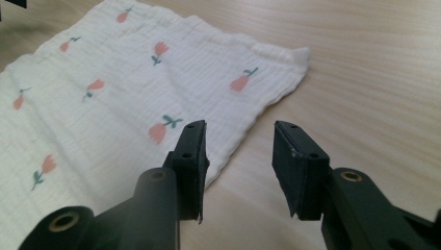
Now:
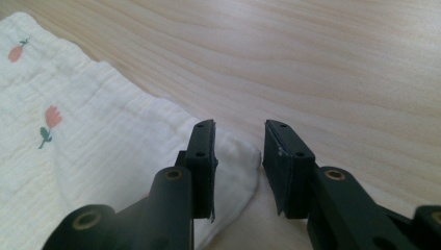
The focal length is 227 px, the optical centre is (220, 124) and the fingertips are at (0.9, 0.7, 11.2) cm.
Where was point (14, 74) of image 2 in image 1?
[124, 28]
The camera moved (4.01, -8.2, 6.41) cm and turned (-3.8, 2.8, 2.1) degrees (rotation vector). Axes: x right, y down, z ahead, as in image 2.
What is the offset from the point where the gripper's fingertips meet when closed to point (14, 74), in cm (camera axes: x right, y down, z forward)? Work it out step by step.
In image 1: (124, 28)
Lens distortion: small
Without the rotation = (124, 28) rotated by (3.8, -2.8, -2.1) degrees = (103, 11)
Parallax in x = 103 - 14 = 89 px
Pixels from centre = 103 - 220 = -117 px
Depth = (focal length * move right - pixels from centre * move ahead) / parallax = (227 * 4.01 - (-117) * 6.41) / 89 = (910.27 - (-749.97)) / 89 = 1660.24 / 89 = 18.7 cm
Right of the camera ~ -17.2 cm
Down from the camera ~ -4.2 cm
From the fingertips = (right, down, depth) - fingertips = (-17.2, -4.2, 18.7) - (0.9, 0.7, 11.2) = (-18.1, -4.9, 7.5) cm
Between the fingers? no
